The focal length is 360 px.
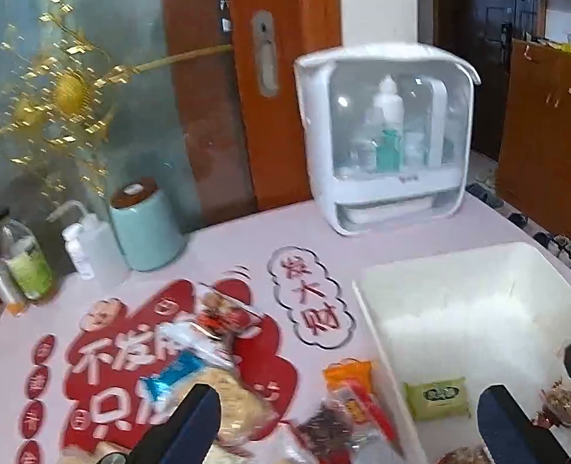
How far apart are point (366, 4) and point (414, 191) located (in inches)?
14.37

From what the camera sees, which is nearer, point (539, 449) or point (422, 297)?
point (539, 449)

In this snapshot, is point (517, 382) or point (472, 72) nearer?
point (517, 382)

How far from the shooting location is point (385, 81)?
1.679 ft

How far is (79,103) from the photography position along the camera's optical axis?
53.8 centimetres

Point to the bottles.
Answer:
(26, 265)

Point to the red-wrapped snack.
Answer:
[342,423]

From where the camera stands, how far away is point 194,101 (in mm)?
616

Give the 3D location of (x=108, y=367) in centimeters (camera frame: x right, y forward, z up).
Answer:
(-25.1, 43.0, -17.1)

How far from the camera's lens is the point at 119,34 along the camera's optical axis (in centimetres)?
51.1

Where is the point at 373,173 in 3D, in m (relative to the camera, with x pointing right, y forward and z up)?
(0.130, 0.529, 0.091)

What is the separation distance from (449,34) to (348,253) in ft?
9.982

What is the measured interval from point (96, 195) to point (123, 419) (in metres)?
0.428

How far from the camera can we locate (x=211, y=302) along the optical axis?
0.434m

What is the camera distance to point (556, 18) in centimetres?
144.5

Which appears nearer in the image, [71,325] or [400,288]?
[400,288]

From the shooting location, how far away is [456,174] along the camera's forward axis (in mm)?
547

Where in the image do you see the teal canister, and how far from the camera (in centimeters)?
(146, 230), 56.3 centimeters

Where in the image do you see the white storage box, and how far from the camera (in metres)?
(386,142), 0.542 metres

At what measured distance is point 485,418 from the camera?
0.288 ft

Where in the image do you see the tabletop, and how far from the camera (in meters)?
(242, 248), 0.613 meters

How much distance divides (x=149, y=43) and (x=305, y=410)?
0.612 m
